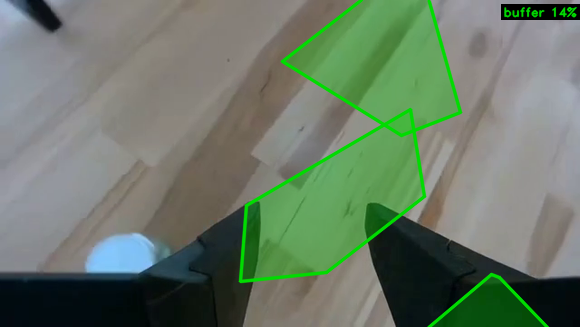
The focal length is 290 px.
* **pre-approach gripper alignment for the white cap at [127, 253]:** 0.080 m to the left, 0.021 m down.
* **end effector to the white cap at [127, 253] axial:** 0.006 m.
